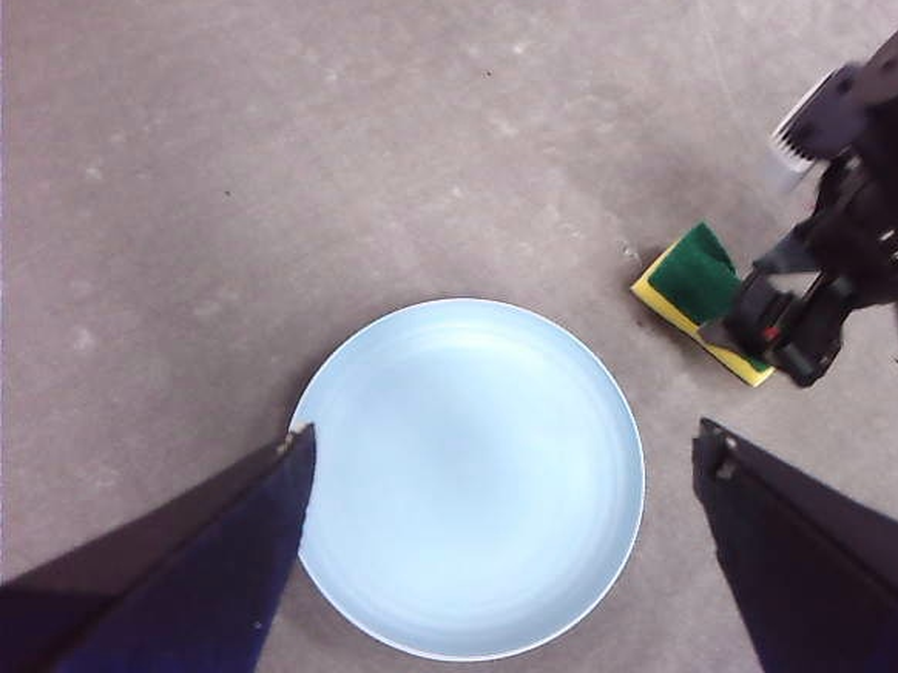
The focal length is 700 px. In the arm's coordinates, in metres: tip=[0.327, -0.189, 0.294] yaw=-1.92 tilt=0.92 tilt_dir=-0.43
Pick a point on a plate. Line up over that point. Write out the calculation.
Plate: pixel (474, 517)
Where the gripper would land: (455, 635)
Offset right in the image ≈ 0.009 m
Offset up in the image ≈ 0.061 m
Image right, in the arm's axes = (cos(yaw), sin(yaw)) = (cos(-1.92), sin(-1.92)) = (-0.342, -0.940)
Image up, in the arm's axes = (-sin(yaw), cos(yaw)) = (0.940, -0.342)
Move = offset right * image right + offset up * image up = 0.009 * (-0.342, -0.940) + 0.061 * (0.940, -0.342) = (0.054, -0.029) m
New position = tip + move = (0.327, -0.189) + (0.054, -0.029) = (0.381, -0.218) m
Distance to move = sqrt(0.054^2 + (-0.029)^2) = 0.061 m
Already lined up (within 0.02 m)? 0.061 >= 0.02, so no
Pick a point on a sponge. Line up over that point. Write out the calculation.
Sponge: pixel (690, 283)
Where the gripper would land: (455, 635)
Offset right in the image ≈ 0.145 m
Offset up in the image ≈ 0.206 m
Image right, in the arm's axes = (cos(yaw), sin(yaw)) = (cos(-1.92), sin(-1.92)) = (-0.342, -0.940)
Image up, in the arm's axes = (-sin(yaw), cos(yaw)) = (0.940, -0.342)
Move = offset right * image right + offset up * image up = 0.145 * (-0.342, -0.940) + 0.206 * (0.940, -0.342) = (0.144, -0.207) m
New position = tip + move = (0.327, -0.189) + (0.144, -0.207) = (0.471, -0.396) m
Distance to move = sqrt(0.144^2 + (-0.207)^2) = 0.252 m
Already lined up (within 0.02 m)? 0.252 >= 0.02, so no
